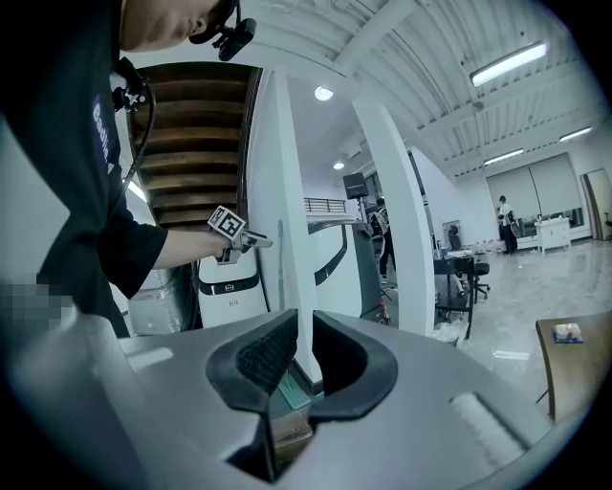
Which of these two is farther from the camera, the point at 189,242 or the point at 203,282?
the point at 203,282

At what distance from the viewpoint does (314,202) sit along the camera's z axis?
21.152ft

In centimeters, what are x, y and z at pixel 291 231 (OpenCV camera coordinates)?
(-7.2, -4.2, 66.8)

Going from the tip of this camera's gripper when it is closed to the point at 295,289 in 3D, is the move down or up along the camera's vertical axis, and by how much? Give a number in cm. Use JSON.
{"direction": "down", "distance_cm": 18.3}

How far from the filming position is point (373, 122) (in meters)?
1.027

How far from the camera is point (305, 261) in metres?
0.679

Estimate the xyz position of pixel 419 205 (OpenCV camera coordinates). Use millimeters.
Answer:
(847, -261, 910)

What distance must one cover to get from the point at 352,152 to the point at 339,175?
5.316 ft

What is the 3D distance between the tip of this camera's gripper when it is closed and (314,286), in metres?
0.599

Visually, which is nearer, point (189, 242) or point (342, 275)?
point (189, 242)

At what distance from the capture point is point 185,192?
1.499 meters

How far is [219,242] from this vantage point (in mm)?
362

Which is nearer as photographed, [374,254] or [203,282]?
[203,282]

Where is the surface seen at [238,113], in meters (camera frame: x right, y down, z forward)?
(-0.662, -1.235, 1.062)

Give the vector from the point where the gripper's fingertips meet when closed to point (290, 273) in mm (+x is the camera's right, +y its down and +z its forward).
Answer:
(-75, 113, 604)

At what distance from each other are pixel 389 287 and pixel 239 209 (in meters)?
2.662

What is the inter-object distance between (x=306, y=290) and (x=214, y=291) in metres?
0.828

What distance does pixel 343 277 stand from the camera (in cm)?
103.5

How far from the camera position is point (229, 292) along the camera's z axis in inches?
41.30

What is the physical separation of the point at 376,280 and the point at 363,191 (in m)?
1.086

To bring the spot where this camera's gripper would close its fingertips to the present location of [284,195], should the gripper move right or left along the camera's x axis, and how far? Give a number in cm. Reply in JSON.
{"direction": "left", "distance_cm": 10.2}

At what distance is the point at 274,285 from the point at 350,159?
7.086 metres

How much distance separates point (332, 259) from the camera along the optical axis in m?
1.037

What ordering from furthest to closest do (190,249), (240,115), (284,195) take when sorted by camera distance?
1. (240,115)
2. (284,195)
3. (190,249)

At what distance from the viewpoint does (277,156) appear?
0.751 meters

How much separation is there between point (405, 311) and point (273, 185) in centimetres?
136.6

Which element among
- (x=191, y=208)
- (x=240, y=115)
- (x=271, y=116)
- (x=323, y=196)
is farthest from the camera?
(x=323, y=196)
